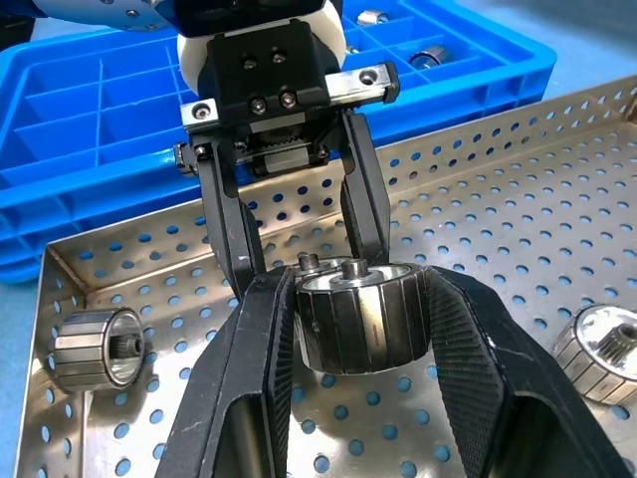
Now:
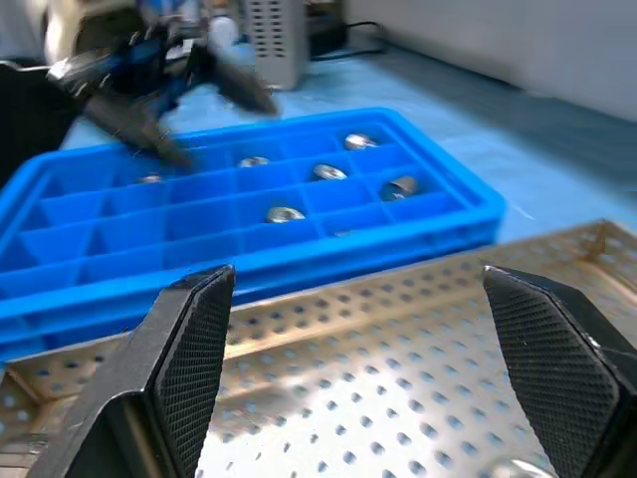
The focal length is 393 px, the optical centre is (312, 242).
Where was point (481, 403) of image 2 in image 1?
[544, 252]
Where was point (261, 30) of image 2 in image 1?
out of view
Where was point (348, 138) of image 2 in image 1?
[361, 14]
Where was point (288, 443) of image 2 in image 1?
hidden
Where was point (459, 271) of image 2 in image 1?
[507, 130]
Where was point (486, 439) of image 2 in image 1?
[556, 282]
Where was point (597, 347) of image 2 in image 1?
on the gripper
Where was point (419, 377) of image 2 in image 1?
[478, 235]
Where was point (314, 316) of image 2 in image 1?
hidden
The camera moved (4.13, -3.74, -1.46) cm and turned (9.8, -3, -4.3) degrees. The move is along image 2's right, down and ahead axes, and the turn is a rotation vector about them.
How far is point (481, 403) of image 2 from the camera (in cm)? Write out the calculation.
In image 1: (544, 252)
Lens distortion: small
Corrected for the turn = (544, 252) rotated by (-9.8, 3, 4.3) degrees = (575, 341)
Shift in x = 575 − 481 = 94 px
Pixels from centre = 575 − 312 = 263 px
Depth = (focal length × move right − pixels from centre × move ahead) / shift = (393 × 4.13 − 263 × (-1.46)) / 94 = (1623.09 − (-383.98)) / 94 = 2007.07 / 94 = 21.4 cm
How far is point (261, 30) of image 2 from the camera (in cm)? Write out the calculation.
In image 1: out of view, so can't triangulate
Depth by eye ≈ 61.5 cm
